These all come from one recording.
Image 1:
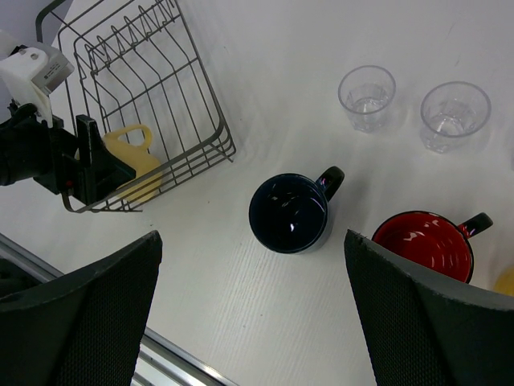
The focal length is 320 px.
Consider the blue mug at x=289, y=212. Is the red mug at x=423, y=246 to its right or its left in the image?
Right.

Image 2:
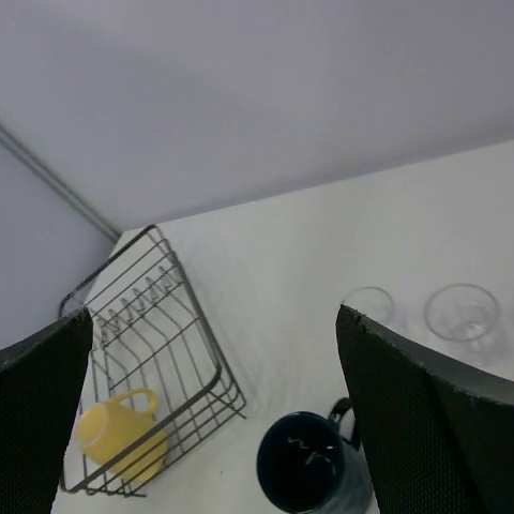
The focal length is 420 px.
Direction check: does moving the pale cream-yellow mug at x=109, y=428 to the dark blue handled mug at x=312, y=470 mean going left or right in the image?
Right.

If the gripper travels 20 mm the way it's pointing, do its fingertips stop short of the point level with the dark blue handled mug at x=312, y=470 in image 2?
Yes.

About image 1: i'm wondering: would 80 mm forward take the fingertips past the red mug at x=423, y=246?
No.

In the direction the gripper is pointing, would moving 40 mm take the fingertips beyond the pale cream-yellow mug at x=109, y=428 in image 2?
No.

